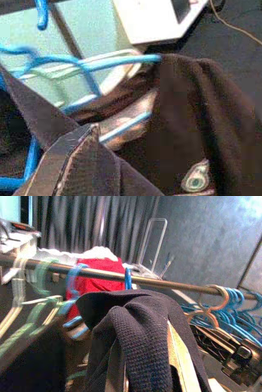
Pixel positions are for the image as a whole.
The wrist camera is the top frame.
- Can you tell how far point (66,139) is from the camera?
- 10.0 centimeters
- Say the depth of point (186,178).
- 39.4 centimeters
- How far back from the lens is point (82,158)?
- 9.7 centimeters
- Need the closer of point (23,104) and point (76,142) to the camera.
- point (76,142)
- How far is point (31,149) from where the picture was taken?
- 18.6 centimeters
